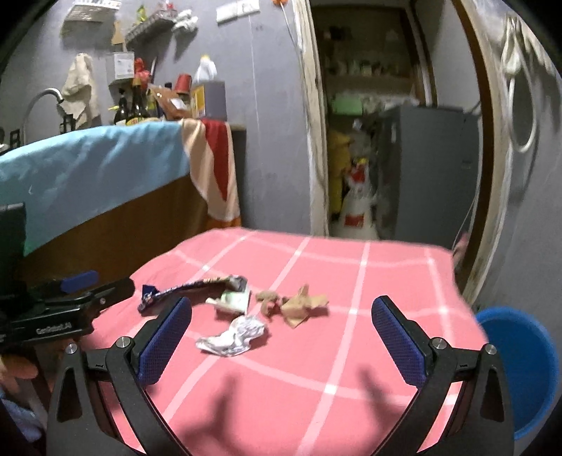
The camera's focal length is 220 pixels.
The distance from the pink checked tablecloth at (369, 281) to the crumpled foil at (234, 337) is 18.4 cm.
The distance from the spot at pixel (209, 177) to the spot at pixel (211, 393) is 46.2 cm.
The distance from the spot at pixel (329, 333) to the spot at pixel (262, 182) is 60.8 cm.
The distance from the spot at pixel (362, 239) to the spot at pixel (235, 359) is 136.9 cm.
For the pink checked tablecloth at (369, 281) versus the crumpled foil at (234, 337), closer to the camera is the crumpled foil.
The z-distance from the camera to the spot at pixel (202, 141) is 44.8 cm.
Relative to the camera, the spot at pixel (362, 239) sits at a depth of 139.6 cm.
